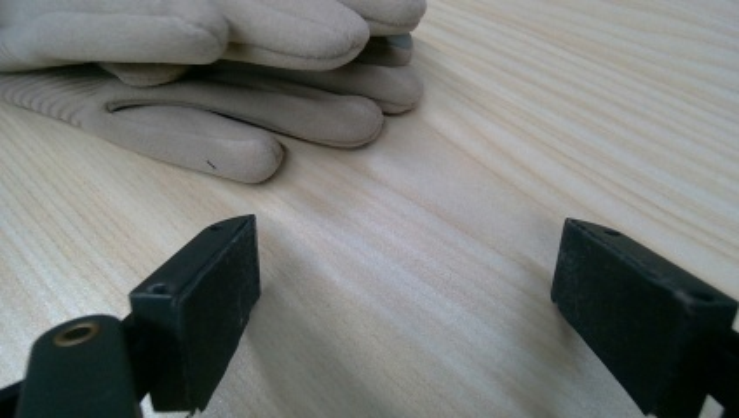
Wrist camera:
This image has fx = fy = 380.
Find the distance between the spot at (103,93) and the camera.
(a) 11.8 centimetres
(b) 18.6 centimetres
(a)
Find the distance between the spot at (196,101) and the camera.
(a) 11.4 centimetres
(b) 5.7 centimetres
(a)
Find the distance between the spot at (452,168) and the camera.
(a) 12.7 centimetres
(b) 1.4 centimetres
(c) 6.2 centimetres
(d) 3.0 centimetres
(a)
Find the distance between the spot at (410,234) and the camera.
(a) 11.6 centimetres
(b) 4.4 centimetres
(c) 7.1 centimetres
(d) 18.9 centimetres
(a)
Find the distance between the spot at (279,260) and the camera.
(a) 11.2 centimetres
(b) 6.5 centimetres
(a)
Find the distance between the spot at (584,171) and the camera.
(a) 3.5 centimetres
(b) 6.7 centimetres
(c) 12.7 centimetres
(c)
